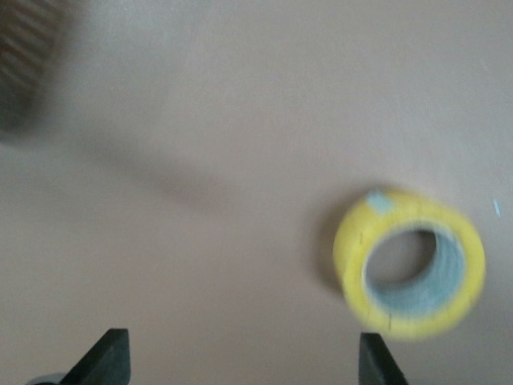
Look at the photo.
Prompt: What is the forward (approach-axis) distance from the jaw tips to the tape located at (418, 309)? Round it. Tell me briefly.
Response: 14 centimetres ahead.

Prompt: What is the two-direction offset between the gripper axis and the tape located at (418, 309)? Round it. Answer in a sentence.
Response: Move 13 centimetres to the right and 3 centimetres down.

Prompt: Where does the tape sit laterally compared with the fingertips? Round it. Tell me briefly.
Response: Looks like 13 centimetres to the right.

